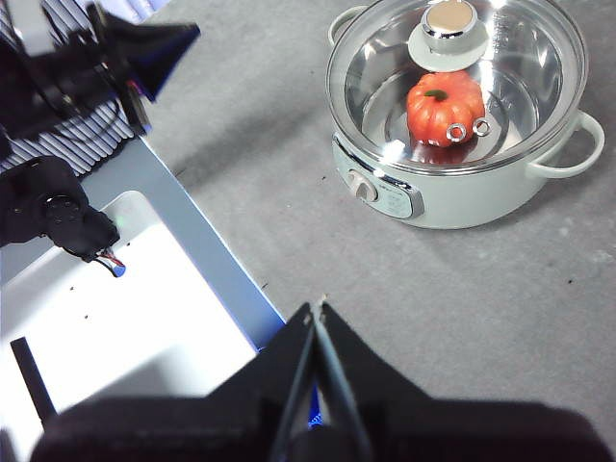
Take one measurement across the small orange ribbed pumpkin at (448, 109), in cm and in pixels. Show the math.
Real size ≈ 7.8 cm
Opposite edges: (406, 111), (484, 108)
Size in the image = √((484 − 406)² + (111 − 108)²) = 78 px
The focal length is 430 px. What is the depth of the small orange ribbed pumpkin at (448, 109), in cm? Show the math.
Depth = focal length × real size / size in the image = 430 × 7.8 / 78 = 43.0 cm
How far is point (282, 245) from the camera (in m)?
0.537
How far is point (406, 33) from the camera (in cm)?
48.7
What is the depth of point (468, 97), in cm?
43.5
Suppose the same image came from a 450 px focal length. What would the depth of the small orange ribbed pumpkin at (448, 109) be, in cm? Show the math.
Depth = focal length × real size / size in the image = 450 × 7.8 / 78 = 45.0 cm
